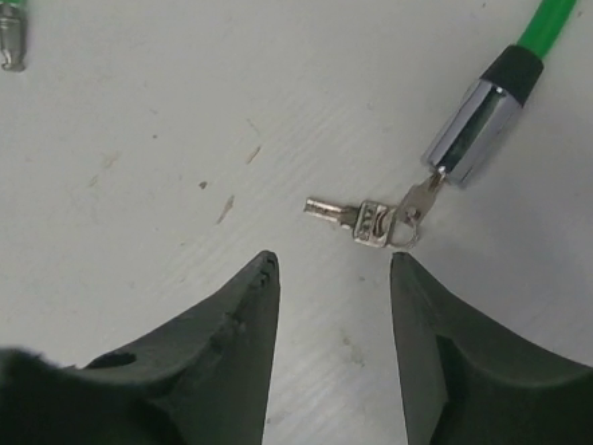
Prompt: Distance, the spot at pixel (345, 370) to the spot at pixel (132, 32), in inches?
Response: 8 inches

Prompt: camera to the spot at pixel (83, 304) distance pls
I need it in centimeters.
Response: 27 centimeters

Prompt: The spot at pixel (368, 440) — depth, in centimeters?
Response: 23 centimeters

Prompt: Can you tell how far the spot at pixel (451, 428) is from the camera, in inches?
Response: 3 inches

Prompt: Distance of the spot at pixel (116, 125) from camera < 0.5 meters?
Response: Yes

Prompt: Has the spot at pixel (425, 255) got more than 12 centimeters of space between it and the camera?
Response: Yes

